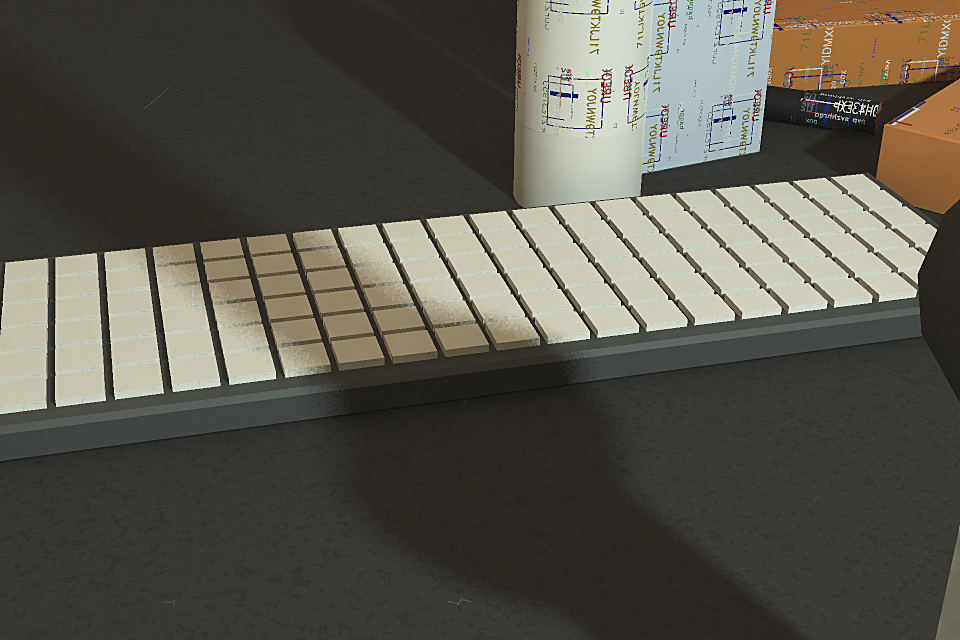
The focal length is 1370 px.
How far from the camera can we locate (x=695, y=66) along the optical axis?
25.97 inches

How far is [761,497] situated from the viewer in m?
0.44

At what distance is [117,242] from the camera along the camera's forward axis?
601 millimetres

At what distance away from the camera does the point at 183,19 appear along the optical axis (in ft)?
2.96

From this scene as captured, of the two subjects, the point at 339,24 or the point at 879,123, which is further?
the point at 339,24

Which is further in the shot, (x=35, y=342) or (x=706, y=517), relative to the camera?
(x=35, y=342)

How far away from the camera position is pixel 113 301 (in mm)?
516

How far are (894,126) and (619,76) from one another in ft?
0.45

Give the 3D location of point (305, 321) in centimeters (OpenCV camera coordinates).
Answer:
(-6.4, 0.1, 50.4)

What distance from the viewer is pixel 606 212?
59.2 centimetres

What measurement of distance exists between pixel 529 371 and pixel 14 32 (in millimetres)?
537

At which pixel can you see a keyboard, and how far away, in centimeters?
(446, 309), 51.3 centimeters

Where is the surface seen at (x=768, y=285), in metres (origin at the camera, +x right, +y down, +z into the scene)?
(0.112, -0.013, 0.534)

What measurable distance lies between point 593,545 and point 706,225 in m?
0.21

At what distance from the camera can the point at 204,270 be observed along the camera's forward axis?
0.55m

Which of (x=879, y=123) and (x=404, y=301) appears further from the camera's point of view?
(x=879, y=123)

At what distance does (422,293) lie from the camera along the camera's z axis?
1.719ft
